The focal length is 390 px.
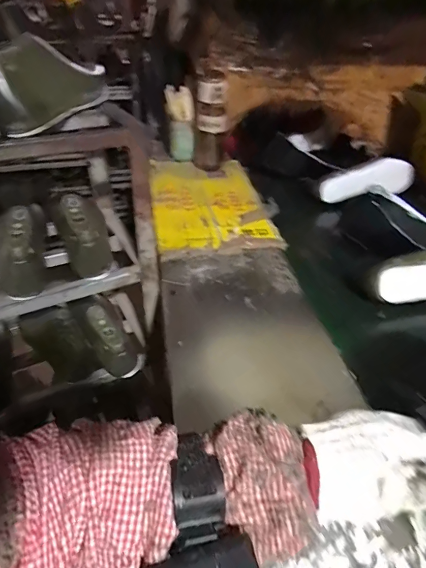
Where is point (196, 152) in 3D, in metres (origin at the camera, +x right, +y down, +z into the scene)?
(-0.042, -0.346, 1.029)

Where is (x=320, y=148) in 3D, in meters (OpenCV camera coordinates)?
(0.345, -0.438, 1.259)

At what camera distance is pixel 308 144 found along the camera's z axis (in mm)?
1252

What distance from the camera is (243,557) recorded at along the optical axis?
23.8cm

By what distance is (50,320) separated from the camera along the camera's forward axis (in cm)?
71.2

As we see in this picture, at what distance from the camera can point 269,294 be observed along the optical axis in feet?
2.05

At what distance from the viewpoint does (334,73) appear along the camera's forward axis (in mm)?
1002

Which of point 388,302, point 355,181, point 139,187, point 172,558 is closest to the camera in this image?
point 172,558

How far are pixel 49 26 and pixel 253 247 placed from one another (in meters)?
1.36

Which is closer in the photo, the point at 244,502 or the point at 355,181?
the point at 244,502

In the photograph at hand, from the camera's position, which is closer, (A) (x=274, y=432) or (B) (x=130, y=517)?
(B) (x=130, y=517)

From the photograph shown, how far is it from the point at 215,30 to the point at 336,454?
3.072 feet

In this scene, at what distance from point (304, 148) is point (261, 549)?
1170 millimetres

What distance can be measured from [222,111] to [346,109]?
336mm

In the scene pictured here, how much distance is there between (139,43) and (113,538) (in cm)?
240.4

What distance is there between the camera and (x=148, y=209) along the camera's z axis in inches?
22.61

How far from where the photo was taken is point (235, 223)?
77.6cm

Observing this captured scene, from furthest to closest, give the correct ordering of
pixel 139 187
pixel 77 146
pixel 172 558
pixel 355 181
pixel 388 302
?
pixel 355 181, pixel 388 302, pixel 139 187, pixel 77 146, pixel 172 558

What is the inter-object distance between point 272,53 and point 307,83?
0.12 metres

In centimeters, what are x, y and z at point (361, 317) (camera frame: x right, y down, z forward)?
(22.6, 5.1, 59.5)

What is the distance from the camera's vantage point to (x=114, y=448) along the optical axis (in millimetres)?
260

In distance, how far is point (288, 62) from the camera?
1002 mm

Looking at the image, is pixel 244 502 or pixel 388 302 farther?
pixel 388 302
